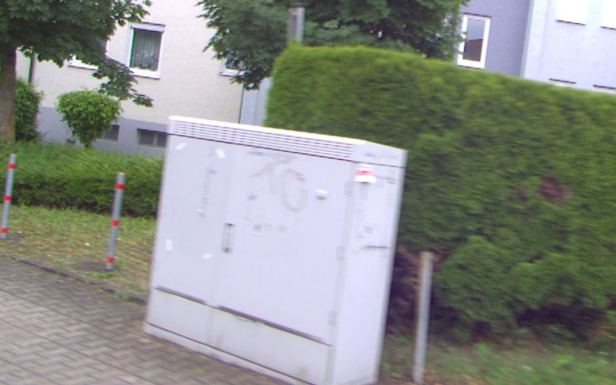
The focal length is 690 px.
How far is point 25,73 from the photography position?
1923 centimetres

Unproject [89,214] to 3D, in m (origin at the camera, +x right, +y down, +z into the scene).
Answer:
(-3.18, 0.31, 11.07)

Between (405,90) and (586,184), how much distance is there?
4.59ft

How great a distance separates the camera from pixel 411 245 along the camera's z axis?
4.80 meters

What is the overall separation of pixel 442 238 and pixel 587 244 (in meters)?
1.02

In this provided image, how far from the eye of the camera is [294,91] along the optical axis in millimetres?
5197

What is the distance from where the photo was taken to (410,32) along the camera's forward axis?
35.1ft

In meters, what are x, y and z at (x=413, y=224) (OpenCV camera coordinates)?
(0.74, 0.22, 4.75)

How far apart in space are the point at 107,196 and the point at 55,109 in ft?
29.5

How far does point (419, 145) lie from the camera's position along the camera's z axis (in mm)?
4673

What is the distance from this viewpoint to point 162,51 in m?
18.8

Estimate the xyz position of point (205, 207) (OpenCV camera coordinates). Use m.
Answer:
(-0.66, 0.10, 4.88)

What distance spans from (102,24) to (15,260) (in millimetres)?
7222

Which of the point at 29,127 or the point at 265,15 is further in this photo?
the point at 29,127

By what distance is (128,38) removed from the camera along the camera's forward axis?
61.8 ft

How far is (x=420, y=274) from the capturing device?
4.83 metres

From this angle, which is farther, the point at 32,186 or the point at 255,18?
the point at 32,186

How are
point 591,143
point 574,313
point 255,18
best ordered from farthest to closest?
point 255,18 → point 574,313 → point 591,143

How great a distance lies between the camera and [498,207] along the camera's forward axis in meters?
4.64

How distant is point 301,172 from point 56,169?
8247 mm

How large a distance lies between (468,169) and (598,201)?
936 millimetres

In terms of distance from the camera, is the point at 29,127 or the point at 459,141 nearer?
the point at 459,141

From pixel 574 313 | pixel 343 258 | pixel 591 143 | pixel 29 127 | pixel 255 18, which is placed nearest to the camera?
pixel 343 258
